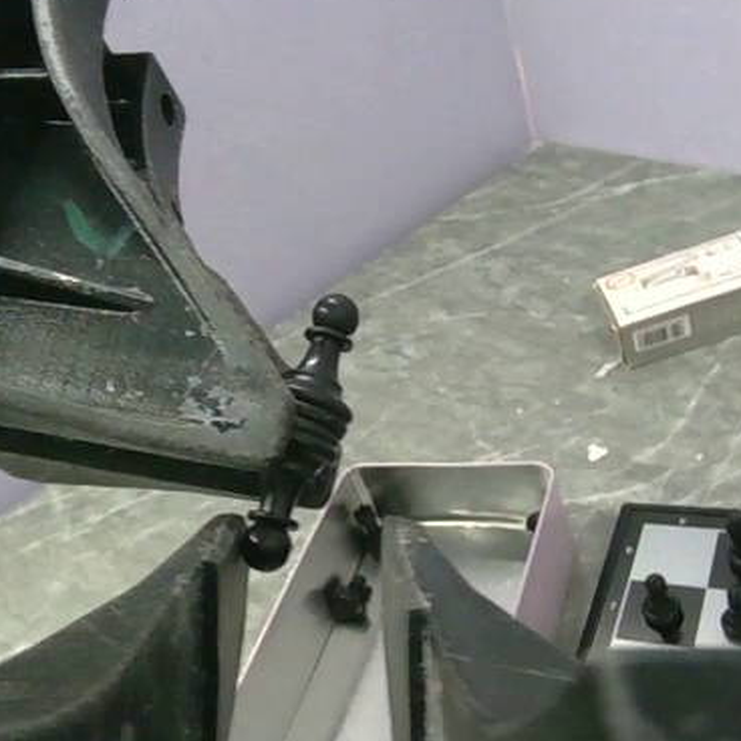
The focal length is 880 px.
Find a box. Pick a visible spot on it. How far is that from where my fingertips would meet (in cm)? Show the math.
Where the fingertips would meet: pixel (312, 543), depth ≈ 14.9 cm
Box: pixel (717, 290), depth ≈ 48.7 cm
Ahead = object depth − fingertip depth = 48.7 − 14.9 = 33.8 cm
Right of the fingertips ≈ 21.4 cm
Down from the fingertips ≈ -9.8 cm
Distance = √(ahead² + right² + down²) = √(33.8² + 21.4² + (-9.8)²) = 41.2 cm
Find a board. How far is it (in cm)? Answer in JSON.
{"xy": [671, 538], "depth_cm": 39.4}
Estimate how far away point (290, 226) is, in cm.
72.0
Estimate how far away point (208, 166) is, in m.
0.665
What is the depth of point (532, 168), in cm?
76.1
